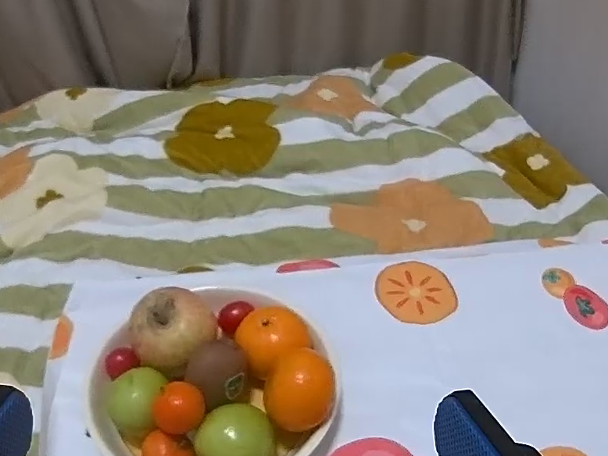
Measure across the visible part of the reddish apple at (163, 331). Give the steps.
Actual size ≈ 6.5 cm
Endpoints: (138, 356), (200, 298)
Apparent size = √((200 − 138)² + (356 − 298)²) = 85 px
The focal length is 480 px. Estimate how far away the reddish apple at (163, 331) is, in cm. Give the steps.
Distance = focal length × actual size / apparent size = 480 × 6.5 / 85 = 36.7 cm
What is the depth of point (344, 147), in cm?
92.1
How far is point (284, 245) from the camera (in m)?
0.779
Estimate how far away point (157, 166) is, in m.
0.990
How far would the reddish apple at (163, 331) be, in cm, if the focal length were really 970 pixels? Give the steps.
Distance = focal length × actual size / apparent size = 970 × 6.5 / 85 = 74.2 cm
